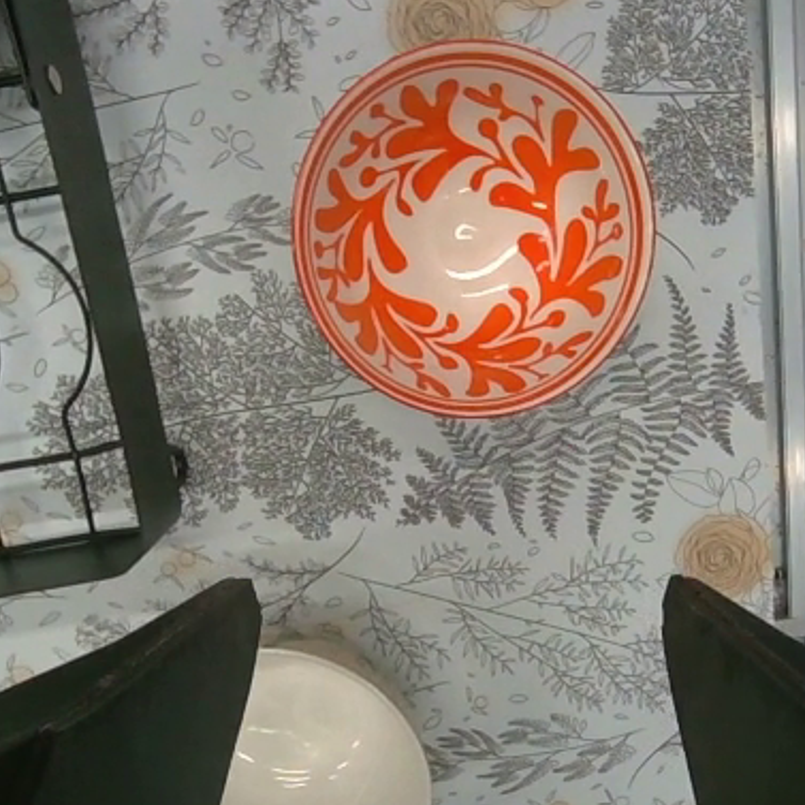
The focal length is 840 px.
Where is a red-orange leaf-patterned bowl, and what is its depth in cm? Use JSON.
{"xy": [475, 227], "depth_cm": 30.6}
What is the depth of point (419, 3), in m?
0.299
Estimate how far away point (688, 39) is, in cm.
30.6
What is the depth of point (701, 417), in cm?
34.2
